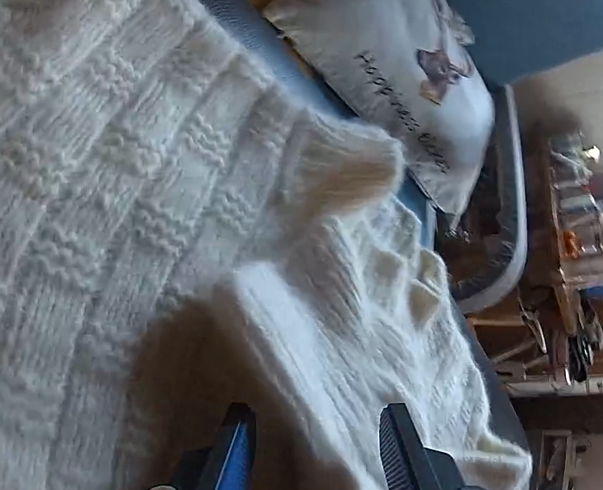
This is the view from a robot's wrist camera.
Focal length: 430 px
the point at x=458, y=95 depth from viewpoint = 679 millimeters.
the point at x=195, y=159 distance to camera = 131 millimeters.
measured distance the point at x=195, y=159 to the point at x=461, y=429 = 256 millimeters.
